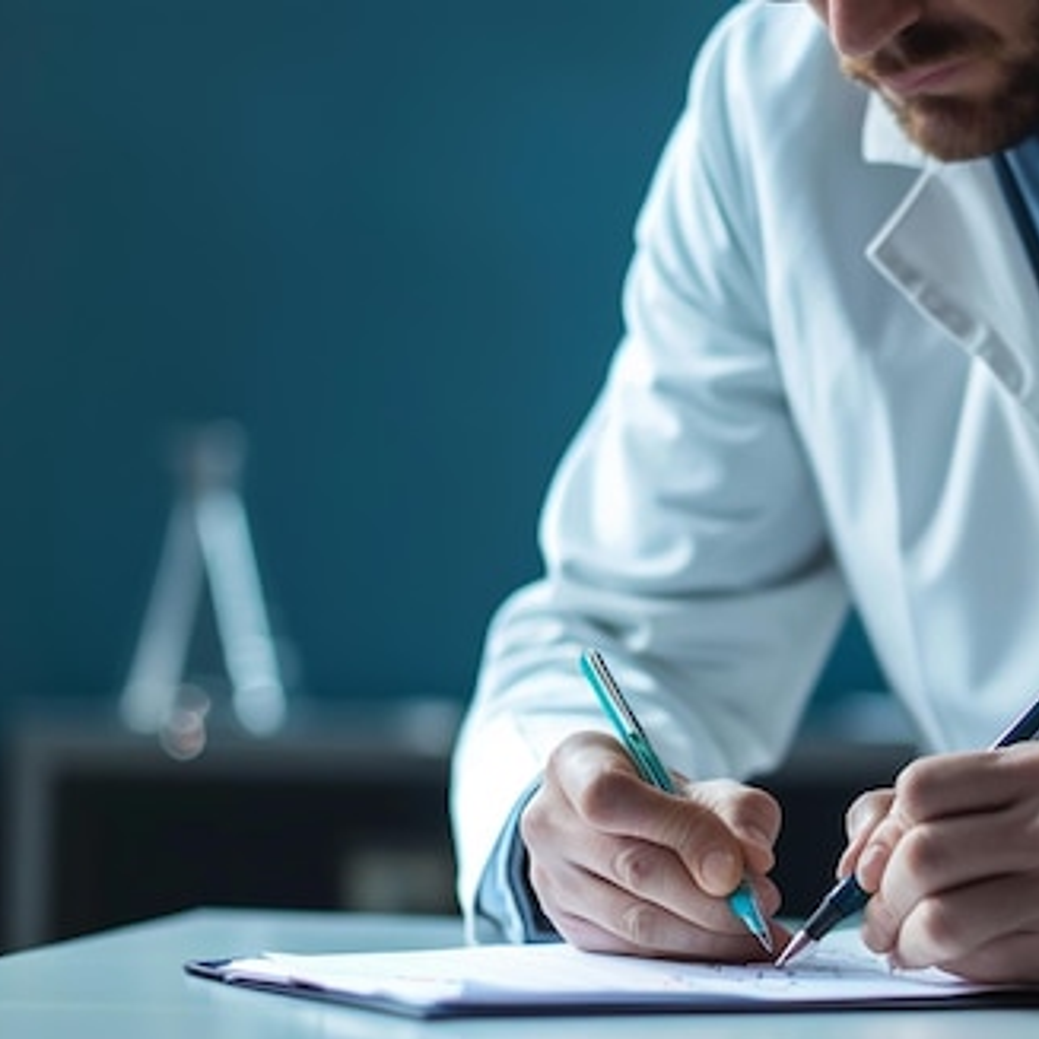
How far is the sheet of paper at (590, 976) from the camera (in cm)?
119.5
